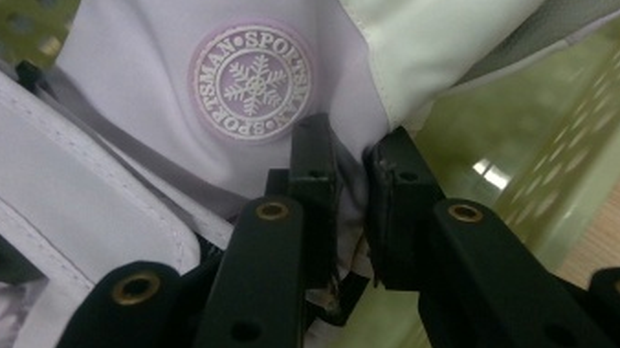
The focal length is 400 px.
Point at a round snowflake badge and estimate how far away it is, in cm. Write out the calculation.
Location: (250, 65)
Edge pixels: (252, 26), (252, 140)
Span in the image = 140 − 26 = 114 px
True span ≈ 2.7 cm
Distance from the camera = focal length × true span ÷ span in the image = 400 × 2.7 ÷ 114 = 9.5 cm
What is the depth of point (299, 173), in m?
0.078
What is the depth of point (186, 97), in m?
0.095
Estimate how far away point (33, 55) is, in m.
0.181
